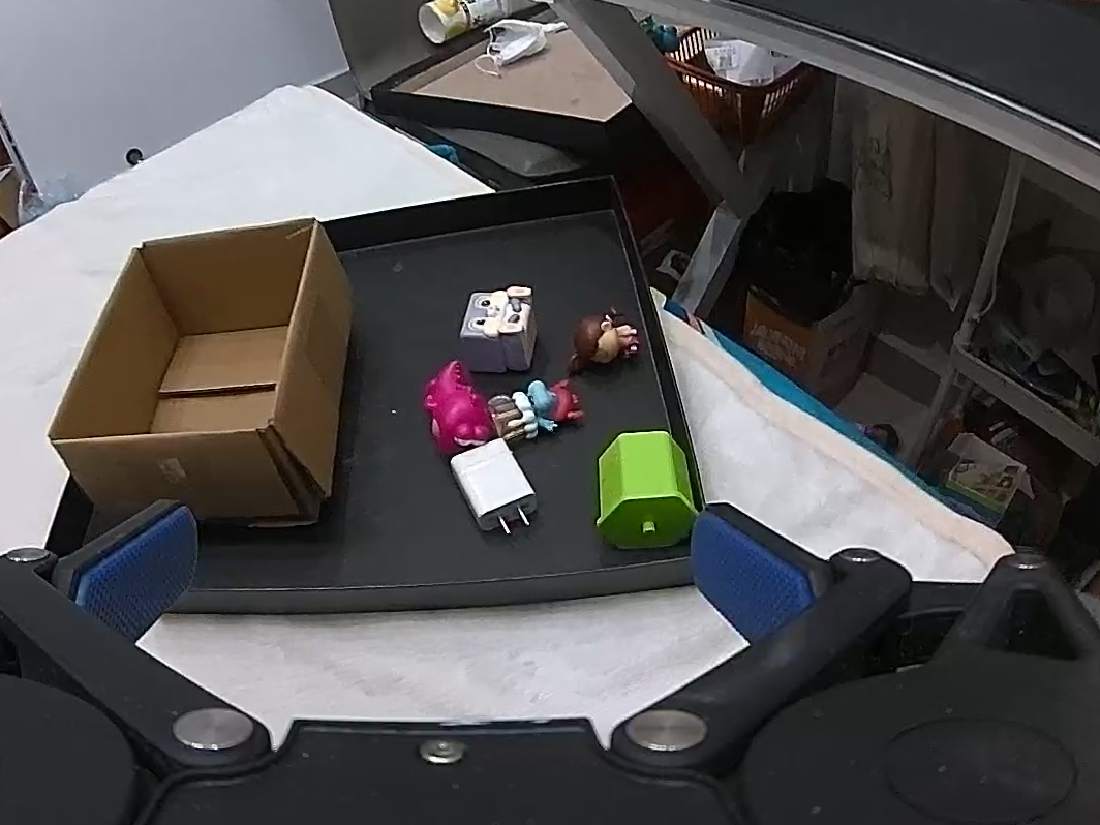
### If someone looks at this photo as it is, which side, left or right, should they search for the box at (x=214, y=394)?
left

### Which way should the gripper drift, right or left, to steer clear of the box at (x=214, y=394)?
right

